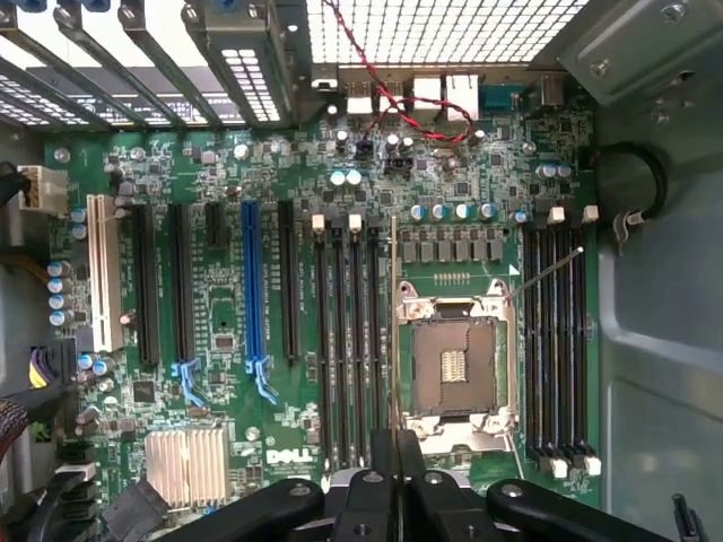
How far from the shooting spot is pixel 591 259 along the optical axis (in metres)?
0.27

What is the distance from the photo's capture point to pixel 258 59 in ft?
0.56

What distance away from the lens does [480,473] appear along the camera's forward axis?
0.27m

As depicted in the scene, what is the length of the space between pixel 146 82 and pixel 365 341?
0.17 m

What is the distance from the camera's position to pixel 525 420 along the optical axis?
0.896 feet

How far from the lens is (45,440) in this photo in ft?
0.76

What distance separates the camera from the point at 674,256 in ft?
0.70

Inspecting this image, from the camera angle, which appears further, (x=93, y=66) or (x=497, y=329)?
(x=497, y=329)

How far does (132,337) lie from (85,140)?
11.6 cm

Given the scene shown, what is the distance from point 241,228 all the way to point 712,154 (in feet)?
0.77

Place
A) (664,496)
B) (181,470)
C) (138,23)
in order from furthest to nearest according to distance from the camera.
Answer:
1. (181,470)
2. (664,496)
3. (138,23)

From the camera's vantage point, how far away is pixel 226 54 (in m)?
0.17

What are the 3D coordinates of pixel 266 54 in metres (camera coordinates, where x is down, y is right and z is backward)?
(-0.085, -0.036, -0.169)

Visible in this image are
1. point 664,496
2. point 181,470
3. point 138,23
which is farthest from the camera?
point 181,470

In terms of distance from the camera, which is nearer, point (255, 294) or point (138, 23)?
point (138, 23)

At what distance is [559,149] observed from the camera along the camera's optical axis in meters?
0.27

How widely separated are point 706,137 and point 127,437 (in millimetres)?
332

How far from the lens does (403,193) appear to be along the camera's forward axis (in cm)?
26.5

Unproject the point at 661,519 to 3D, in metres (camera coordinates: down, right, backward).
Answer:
(0.127, 0.157, -0.230)

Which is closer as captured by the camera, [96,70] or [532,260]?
[96,70]

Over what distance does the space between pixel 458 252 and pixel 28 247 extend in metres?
0.24

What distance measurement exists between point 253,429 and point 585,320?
0.691ft

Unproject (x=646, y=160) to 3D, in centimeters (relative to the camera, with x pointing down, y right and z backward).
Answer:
(-5.8, 14.3, -21.9)
